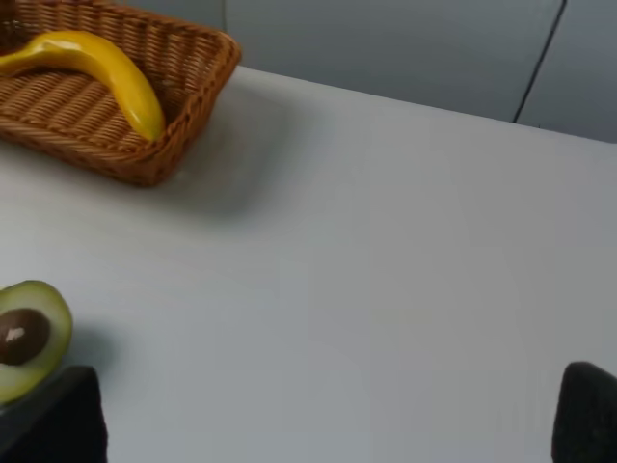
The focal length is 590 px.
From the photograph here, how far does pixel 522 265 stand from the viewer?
0.51 meters

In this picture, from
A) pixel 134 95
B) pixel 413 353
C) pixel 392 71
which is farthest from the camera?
pixel 392 71

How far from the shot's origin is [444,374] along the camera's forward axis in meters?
0.43

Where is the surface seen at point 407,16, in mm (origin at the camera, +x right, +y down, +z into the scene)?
(112, -250, 688)

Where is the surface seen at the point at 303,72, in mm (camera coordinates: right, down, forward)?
(-10, -210, 778)

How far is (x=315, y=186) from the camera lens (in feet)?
1.79

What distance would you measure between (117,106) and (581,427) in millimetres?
525

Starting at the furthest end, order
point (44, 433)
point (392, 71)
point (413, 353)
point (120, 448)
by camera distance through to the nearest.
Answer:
point (392, 71) → point (413, 353) → point (120, 448) → point (44, 433)

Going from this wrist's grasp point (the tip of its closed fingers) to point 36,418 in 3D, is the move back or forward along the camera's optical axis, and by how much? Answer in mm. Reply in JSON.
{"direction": "back", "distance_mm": 21}

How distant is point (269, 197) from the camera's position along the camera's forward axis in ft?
1.74

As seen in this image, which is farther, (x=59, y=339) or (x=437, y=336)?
(x=437, y=336)

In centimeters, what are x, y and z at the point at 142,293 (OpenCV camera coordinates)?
(-12.8, 4.7, 44.7)

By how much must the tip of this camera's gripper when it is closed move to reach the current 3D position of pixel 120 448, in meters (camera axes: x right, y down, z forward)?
(-0.123, 0.107, 0.255)

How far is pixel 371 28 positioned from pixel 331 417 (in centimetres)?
48.5

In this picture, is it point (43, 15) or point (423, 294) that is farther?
point (43, 15)

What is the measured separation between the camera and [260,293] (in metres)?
0.46

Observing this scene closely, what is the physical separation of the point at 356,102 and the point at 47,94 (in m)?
0.31

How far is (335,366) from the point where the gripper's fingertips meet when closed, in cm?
31.4

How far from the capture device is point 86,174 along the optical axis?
0.52 meters

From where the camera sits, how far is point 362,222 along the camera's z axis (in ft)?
1.72

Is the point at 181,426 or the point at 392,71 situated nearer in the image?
the point at 181,426

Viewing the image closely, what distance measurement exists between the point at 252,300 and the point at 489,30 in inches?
17.00

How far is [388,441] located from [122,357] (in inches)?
7.53

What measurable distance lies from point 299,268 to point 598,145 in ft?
1.23

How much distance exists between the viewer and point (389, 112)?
0.64 m

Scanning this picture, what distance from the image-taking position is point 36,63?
1.923 feet

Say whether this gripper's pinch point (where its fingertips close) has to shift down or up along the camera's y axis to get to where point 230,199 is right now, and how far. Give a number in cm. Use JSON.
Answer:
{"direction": "up", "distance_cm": 5.9}
